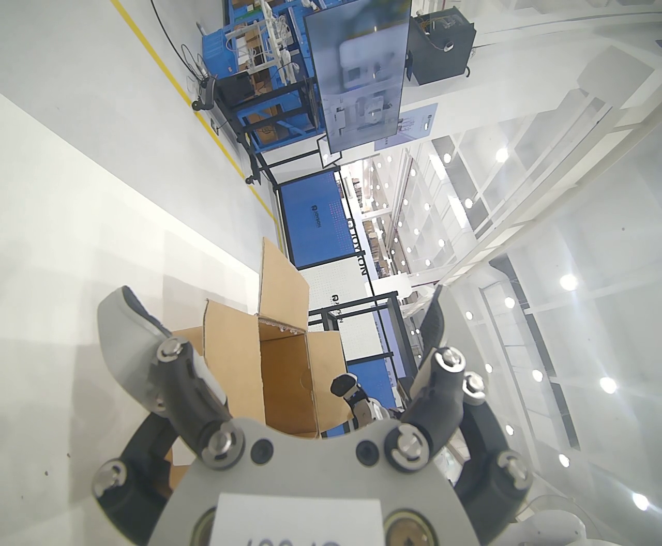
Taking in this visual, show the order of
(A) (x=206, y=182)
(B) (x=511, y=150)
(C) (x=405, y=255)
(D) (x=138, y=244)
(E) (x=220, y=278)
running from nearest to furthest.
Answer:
(D) (x=138, y=244)
(E) (x=220, y=278)
(A) (x=206, y=182)
(B) (x=511, y=150)
(C) (x=405, y=255)

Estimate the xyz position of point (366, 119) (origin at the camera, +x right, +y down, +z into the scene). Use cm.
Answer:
(53.3, -168.3, 259.5)

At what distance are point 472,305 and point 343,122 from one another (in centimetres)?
496.4

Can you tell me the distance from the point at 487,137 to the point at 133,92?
5.107m

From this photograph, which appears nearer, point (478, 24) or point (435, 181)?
point (478, 24)

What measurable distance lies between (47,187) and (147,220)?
0.144 m

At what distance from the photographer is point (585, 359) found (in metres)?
3.711

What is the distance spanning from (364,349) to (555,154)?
167.52 inches

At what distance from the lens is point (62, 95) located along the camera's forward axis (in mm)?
884

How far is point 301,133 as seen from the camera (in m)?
2.965

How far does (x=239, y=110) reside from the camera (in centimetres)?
240.7

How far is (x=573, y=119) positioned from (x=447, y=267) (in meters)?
3.163

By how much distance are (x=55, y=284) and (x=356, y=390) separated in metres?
0.507

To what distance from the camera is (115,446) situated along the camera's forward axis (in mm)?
255

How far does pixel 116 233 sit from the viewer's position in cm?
32.5

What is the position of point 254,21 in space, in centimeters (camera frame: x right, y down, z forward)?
(-67.3, -278.2, 251.6)

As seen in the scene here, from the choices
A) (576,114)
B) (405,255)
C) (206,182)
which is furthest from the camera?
(405,255)

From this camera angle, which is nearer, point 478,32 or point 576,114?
point 478,32

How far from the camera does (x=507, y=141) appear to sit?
4.178 m

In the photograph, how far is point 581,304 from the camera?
3.716 m

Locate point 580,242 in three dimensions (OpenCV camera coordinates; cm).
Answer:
(421.7, -55.4, 367.6)

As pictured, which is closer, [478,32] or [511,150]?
[478,32]

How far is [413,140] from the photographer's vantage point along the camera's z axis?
141.26 inches
